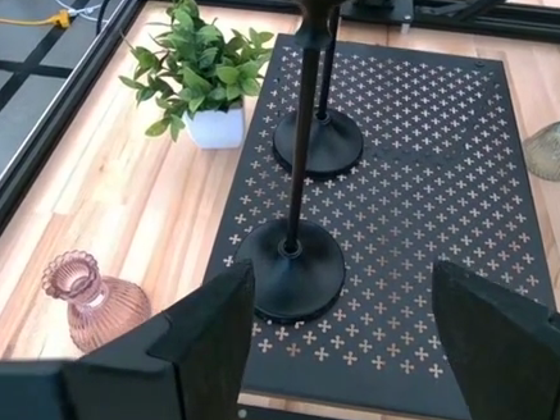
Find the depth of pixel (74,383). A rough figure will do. 4 cm
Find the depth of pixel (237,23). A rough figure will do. 64 cm
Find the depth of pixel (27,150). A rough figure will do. 47 cm
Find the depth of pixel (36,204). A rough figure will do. 46 cm
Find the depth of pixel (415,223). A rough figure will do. 28 cm
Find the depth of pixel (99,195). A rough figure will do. 46 cm
